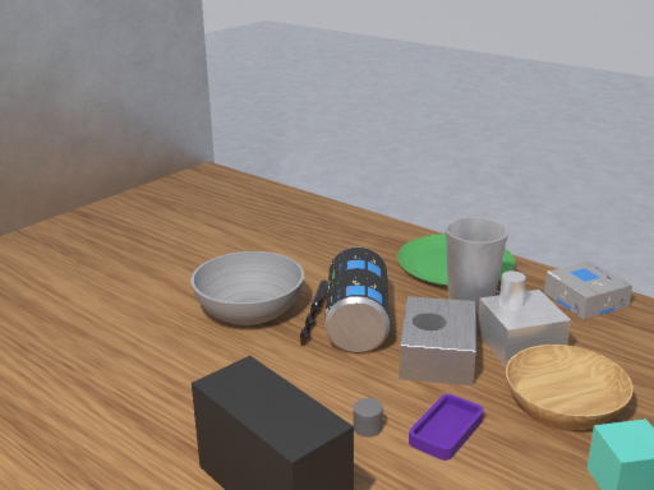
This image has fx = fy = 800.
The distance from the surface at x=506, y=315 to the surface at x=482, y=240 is 111 millimetres.
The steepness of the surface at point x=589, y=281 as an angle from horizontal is 0°.
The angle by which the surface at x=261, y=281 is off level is 47°.
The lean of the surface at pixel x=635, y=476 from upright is 0°.
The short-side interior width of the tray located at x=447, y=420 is 33 millimetres.
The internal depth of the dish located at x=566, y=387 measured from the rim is 20 millimetres.
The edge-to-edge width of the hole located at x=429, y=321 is 34 millimetres.
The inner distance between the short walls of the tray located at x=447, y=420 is 64 millimetres.
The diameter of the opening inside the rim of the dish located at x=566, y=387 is 108 millimetres.
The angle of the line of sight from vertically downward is 64°.
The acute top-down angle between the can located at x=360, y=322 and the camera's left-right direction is 87°.
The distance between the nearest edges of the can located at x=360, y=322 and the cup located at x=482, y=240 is 66 millimetres.
